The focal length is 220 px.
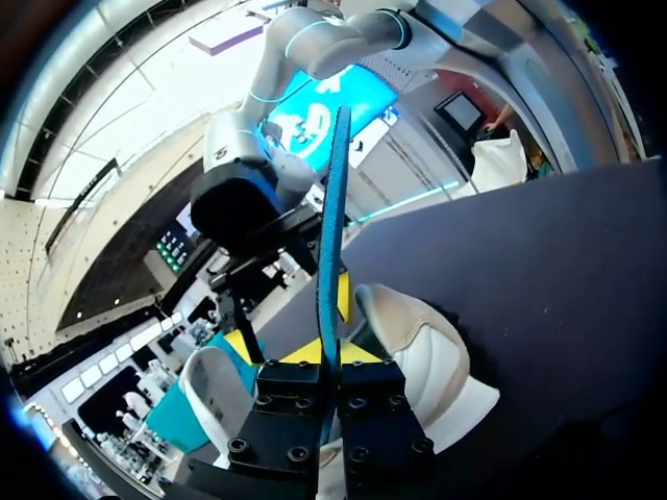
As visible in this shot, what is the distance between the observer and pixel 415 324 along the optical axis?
100mm

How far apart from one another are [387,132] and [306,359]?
3886 mm

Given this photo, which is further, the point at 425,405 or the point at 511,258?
the point at 511,258

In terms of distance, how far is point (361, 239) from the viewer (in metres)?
0.892

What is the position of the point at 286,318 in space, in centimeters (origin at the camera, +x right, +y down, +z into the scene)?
(-16.4, 22.7, 76.1)

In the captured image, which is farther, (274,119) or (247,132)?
(274,119)

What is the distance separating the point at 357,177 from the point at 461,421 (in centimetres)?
529.3

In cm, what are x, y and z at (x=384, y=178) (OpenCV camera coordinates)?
(109.3, -160.1, 433.2)

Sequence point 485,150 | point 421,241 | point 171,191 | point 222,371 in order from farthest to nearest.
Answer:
point 171,191, point 485,150, point 421,241, point 222,371

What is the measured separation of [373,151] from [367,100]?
9.726 ft

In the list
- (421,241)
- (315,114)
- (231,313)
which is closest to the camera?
(231,313)

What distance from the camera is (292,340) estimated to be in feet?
1.733

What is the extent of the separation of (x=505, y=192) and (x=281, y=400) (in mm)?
415

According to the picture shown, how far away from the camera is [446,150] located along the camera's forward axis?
1514 millimetres

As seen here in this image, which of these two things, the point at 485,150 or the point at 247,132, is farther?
the point at 485,150

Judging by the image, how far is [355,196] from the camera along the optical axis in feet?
18.740

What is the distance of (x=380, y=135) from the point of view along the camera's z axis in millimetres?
3379

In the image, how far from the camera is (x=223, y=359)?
13.6cm

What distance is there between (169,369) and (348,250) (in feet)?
23.010

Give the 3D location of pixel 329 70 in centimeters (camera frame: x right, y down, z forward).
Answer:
(-0.4, -35.2, 31.1)

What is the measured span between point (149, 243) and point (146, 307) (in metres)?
2.275

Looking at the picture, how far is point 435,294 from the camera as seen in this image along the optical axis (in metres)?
0.263

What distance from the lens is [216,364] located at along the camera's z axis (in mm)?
127
